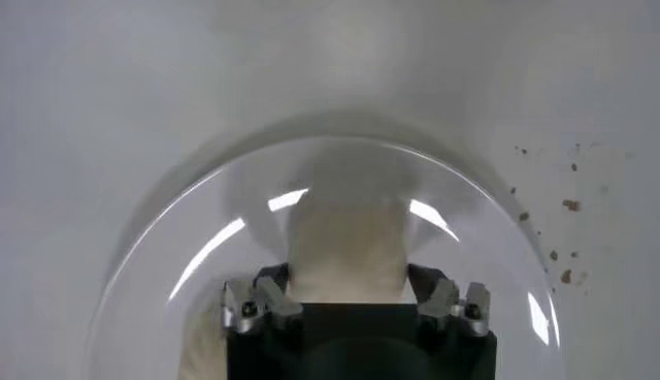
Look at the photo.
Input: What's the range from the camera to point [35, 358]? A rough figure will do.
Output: 224 mm
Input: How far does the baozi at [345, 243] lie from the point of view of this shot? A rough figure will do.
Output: 233 mm
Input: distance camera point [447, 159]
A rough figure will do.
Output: 251 mm
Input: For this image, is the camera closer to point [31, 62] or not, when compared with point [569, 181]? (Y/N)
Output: Y
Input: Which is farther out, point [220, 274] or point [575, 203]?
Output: point [575, 203]
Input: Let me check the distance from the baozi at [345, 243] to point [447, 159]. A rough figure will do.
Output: 98 mm
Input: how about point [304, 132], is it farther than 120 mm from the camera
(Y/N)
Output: Y
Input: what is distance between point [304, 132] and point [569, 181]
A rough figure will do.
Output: 208 mm
